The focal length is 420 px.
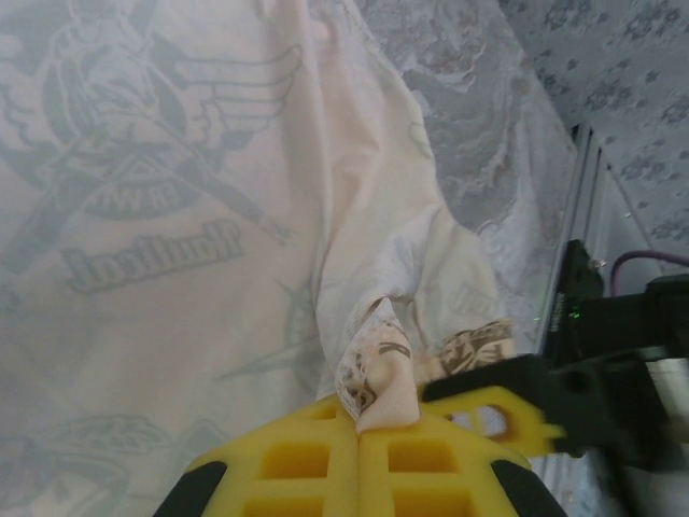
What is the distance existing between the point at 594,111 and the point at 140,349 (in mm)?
589

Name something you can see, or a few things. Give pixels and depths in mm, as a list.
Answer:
- cloth (380, 389): 78 mm

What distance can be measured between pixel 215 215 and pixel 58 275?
2.41 inches

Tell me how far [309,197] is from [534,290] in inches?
9.14

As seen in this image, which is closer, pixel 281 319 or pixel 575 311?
pixel 281 319

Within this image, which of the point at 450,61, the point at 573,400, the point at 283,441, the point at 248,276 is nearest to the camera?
the point at 283,441

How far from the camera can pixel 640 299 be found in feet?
1.048

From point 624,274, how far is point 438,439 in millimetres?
562

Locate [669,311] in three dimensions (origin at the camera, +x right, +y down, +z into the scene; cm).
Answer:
(22.6, 3.7, 29.5)

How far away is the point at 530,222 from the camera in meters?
0.375

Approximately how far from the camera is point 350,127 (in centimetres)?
23.2

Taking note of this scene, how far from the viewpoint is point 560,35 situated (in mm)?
493

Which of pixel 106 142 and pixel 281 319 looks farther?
pixel 281 319

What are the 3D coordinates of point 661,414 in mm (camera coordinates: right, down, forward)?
(87, 43, 116)

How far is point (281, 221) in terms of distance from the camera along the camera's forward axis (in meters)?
0.200

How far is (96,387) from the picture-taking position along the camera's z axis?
138 mm

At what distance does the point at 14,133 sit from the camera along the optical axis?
13.7 cm

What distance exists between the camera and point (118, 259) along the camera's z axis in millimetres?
150
